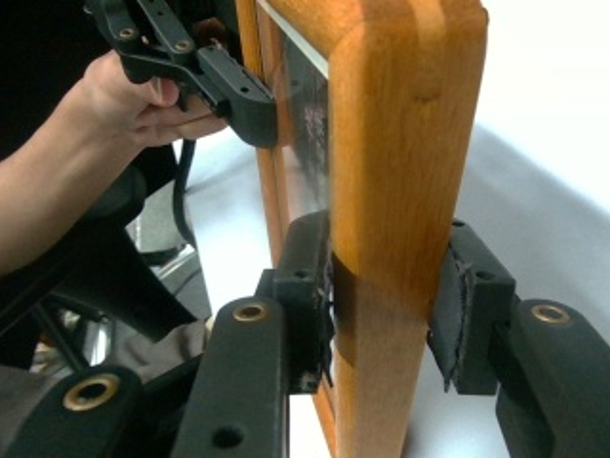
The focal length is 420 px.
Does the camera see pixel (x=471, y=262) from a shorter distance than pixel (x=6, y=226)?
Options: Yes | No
Yes
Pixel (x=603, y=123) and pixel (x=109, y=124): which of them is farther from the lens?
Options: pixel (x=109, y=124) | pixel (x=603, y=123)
pixel (x=109, y=124)
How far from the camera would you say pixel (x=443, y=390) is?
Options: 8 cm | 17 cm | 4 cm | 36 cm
17 cm
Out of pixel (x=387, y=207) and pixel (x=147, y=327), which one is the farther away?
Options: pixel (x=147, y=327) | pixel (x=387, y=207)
pixel (x=147, y=327)
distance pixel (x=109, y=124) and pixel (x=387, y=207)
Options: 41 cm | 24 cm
24 cm
